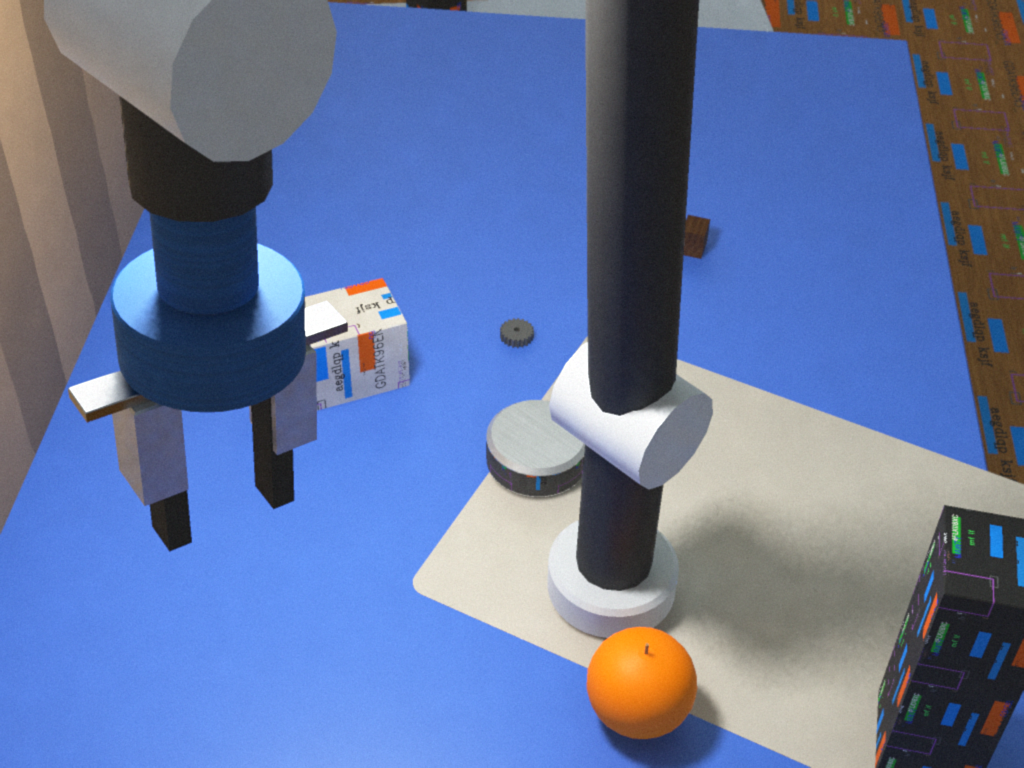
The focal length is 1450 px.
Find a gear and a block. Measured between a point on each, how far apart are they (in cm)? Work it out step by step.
Gear: pixel (516, 333), depth ≈ 131.7 cm
Block: pixel (696, 236), depth ≈ 139.4 cm
Difference in the image plane ≈ 19.8 cm
Depth difference = 139.4 - 131.7 = 7.7 cm
Distance = √(difference in the image plane² + depth difference²) = √(19.8² + 7.7²) = 21.2 cm
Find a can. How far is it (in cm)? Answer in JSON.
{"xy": [532, 451], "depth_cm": 117.9}
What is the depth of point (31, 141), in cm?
115.1
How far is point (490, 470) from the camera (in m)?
1.199
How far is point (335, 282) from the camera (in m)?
1.376
